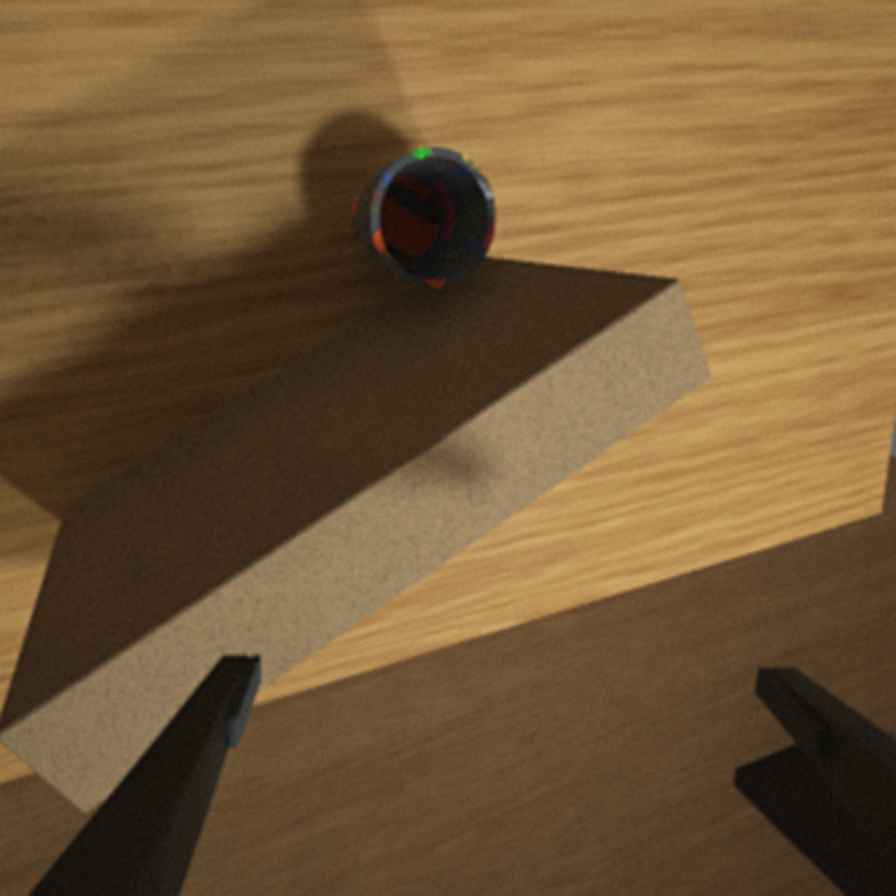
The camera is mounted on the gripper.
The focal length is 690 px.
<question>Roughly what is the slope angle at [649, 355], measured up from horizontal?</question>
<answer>0°.</answer>
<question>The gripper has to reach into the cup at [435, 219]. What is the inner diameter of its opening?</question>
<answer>5.0 cm.</answer>
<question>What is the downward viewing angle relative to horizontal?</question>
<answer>61°.</answer>
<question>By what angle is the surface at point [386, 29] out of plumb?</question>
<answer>90°.</answer>
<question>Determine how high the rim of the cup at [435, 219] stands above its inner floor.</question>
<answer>5.9 cm.</answer>
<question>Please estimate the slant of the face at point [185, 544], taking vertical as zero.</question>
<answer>0°.</answer>
